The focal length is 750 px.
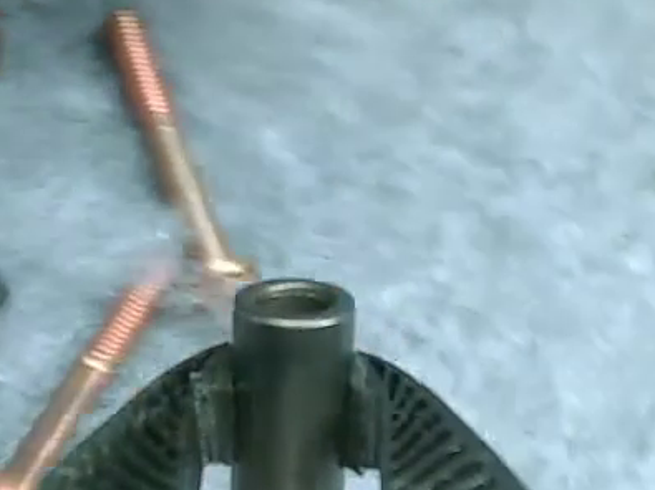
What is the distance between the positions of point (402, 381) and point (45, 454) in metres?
0.10

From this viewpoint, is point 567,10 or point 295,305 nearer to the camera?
point 295,305

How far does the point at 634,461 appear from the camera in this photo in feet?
0.63

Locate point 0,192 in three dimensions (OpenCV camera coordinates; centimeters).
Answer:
(-7.8, -1.3, 18.1)

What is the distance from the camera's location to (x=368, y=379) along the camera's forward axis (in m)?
0.12

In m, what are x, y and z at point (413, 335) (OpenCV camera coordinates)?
(0.022, 0.023, 0.187)

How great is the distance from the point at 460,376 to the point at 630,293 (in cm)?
4.8

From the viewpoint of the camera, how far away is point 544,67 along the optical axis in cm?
18.4

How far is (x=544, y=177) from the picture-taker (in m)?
0.18

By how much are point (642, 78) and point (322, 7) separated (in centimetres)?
8.1

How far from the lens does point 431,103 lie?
183mm

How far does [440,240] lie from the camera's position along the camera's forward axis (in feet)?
0.61

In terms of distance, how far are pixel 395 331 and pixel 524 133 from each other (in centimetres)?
5.9

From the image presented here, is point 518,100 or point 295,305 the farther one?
point 518,100

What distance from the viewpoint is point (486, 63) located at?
0.600ft

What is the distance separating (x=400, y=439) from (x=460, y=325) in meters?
0.09

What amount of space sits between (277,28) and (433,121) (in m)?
0.04

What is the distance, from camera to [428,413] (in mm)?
109

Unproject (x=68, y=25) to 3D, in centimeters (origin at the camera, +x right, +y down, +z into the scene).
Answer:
(-6.2, -5.2, 17.8)

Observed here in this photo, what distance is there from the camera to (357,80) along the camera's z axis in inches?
7.16
